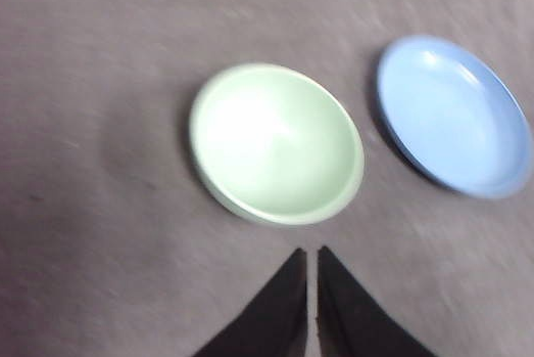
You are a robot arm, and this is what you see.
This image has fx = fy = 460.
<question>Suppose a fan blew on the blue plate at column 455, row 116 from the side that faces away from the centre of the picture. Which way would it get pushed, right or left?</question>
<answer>left</answer>
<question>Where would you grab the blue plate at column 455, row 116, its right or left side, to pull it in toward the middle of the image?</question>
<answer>left</answer>
